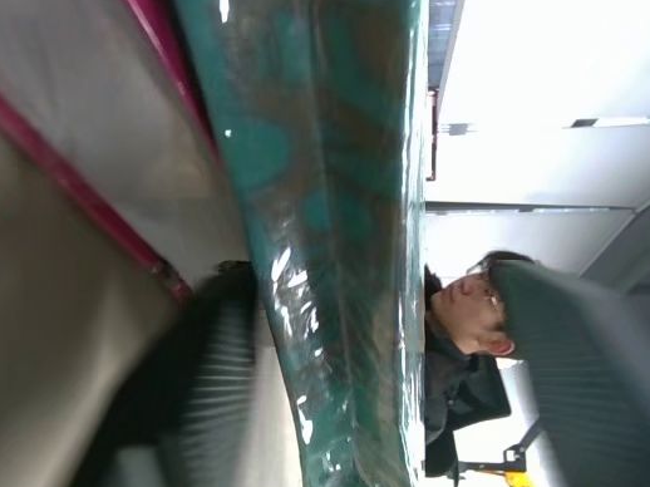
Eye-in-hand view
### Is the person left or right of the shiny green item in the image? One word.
Right

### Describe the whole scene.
A glossy teal-green item with brownish markings, wrapped in clear plastic, fills the middle of the view, with blurry dark gripper fingers on either side. To its left are greyish surfaces with dark pink edges. On the right, a person with dark hair and dark clothes appears sideways in front of white panels.

### what is distance of the point @ (154,15) to the camera
Use metres. Format: JSON
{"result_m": 0.055}

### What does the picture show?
A close-up of a shiny, plastic-wrapped teal-green item between blurry dark gripper fingers, with a person in the background.

### I'd like the distance from the camera to point (42,219). Use metres. Format: JSON
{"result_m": 0.070}

